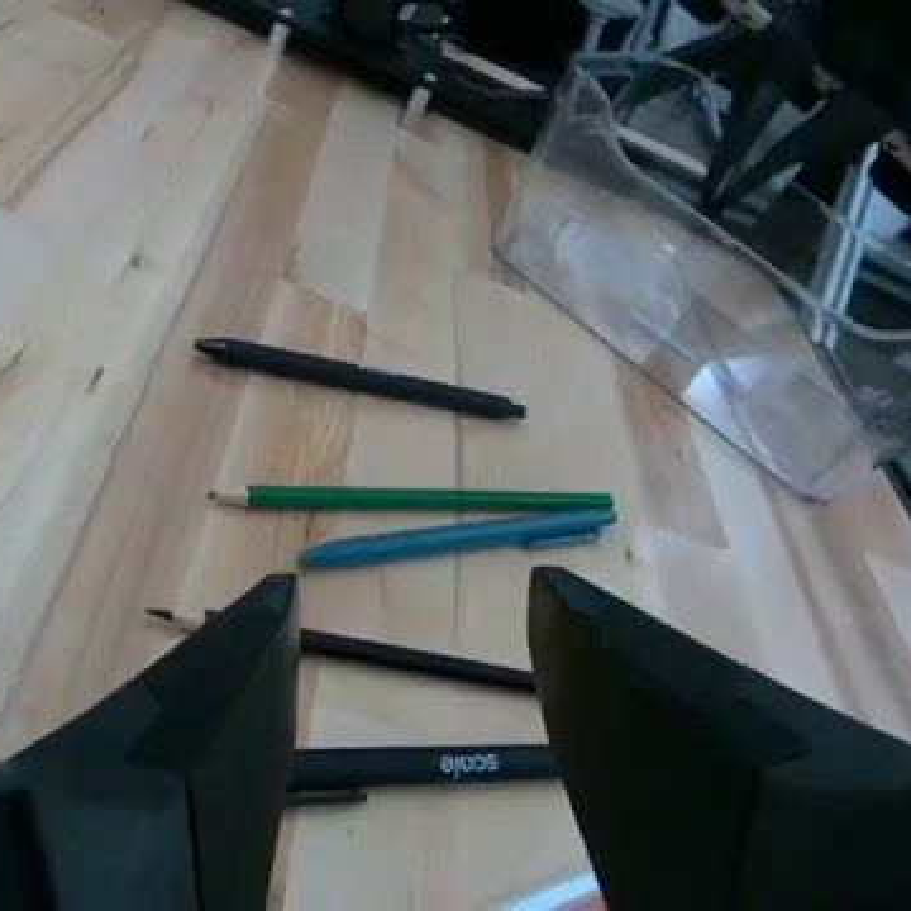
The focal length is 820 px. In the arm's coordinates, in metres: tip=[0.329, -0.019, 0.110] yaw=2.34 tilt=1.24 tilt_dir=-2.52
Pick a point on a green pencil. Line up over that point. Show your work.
Green pencil: at (418, 497)
Spot straight below the gripper: below the image
Gap right in the image ≈ 0.063 m
Gap up in the image ≈ 0.149 m
Image right, in the arm's axes = (cos(yaw), sin(yaw)) = (cos(2.34), sin(2.34)) = (-0.696, 0.718)
Image up, in the arm's axes = (-sin(yaw), cos(yaw)) = (-0.718, -0.696)
Move = gap right · image right + gap up · image up = 0.063 · (-0.696, 0.718) + 0.149 · (-0.718, -0.696) = (-0.151, -0.058) m
Goal = tip + move = (0.329, -0.019) + (-0.151, -0.058) = (0.178, -0.077) m
Distance to move = √((-0.151)² + (-0.058)²) = 0.162 m
Lined up to begin with (within 0.02 m)? 0.162 ≥ 0.02, so no
